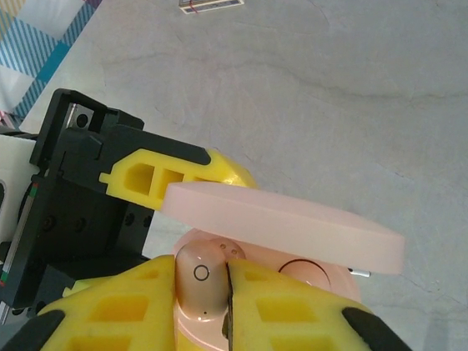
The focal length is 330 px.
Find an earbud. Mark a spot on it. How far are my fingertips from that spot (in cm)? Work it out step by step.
Where the fingertips would meet: at (202, 275), depth ≈ 9.3 cm
Earbud: at (202, 278), depth ≈ 8.2 cm
Ahead = object depth - fingertip depth = 8.2 - 9.3 = -1.1 cm
Right of the fingertips ≈ 0.0 cm
Down from the fingertips ≈ -0.3 cm
Total distance = √(ahead² + right² + down²) = √((-1.1)² + 0.0² + (-0.3)²) = 1.1 cm
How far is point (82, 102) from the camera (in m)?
0.139
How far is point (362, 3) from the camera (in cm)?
34.9
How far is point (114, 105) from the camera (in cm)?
49.8
